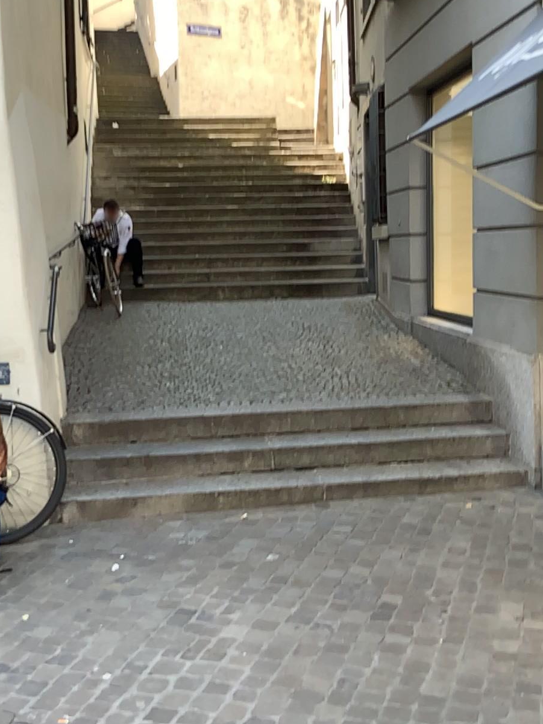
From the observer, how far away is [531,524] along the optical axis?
482 centimetres

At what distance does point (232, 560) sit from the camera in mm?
4489

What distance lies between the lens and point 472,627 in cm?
369

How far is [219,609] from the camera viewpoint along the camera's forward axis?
3943mm

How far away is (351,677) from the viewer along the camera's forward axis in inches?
132

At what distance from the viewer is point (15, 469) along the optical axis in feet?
16.1

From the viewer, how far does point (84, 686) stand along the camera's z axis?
11.0ft

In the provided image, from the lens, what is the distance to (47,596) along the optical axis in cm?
414
